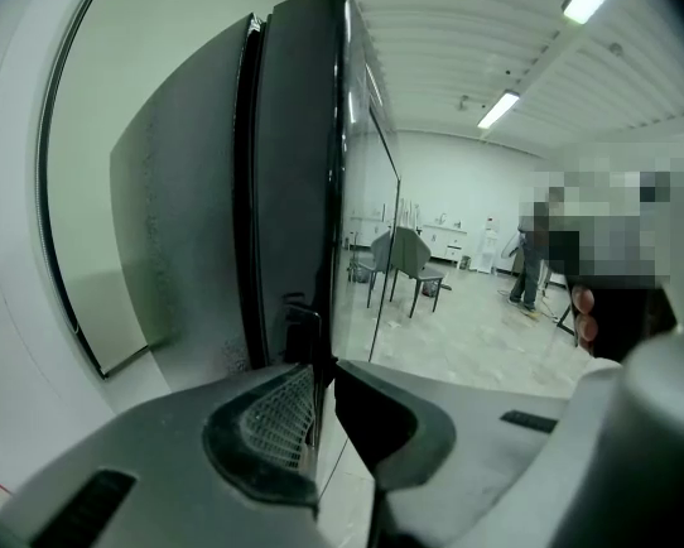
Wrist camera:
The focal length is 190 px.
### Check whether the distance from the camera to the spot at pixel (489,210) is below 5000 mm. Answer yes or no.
yes

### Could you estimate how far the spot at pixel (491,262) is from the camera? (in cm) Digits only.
361.0

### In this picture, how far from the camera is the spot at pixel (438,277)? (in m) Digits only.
1.727

